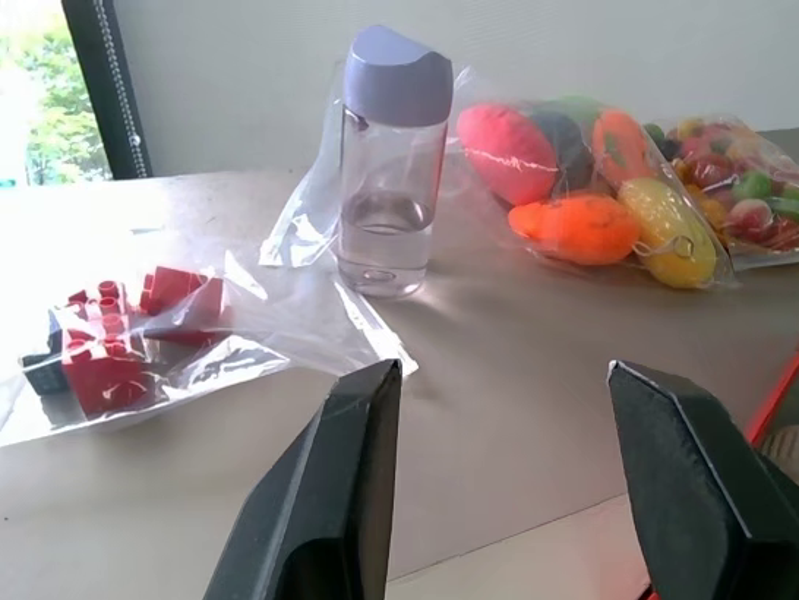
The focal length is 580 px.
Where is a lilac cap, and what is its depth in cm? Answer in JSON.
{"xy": [398, 81], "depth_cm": 26.6}
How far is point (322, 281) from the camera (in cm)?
32.5
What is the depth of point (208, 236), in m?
0.367
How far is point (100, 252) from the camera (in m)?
0.344
